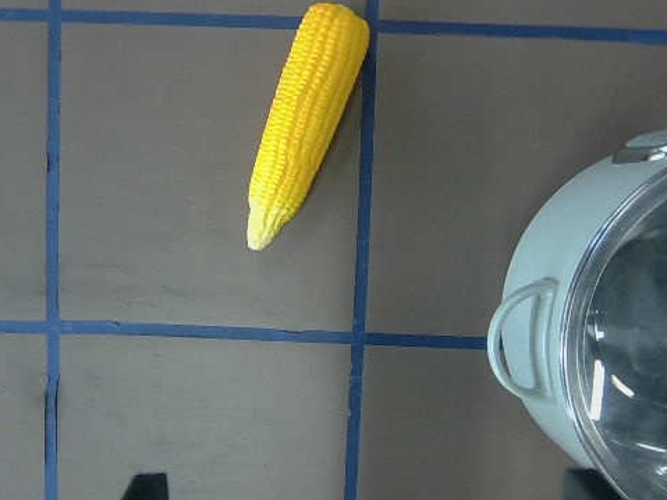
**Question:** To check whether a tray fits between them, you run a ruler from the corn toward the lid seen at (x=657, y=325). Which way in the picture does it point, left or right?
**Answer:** Right.

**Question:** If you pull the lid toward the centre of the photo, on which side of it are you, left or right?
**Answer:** Left.

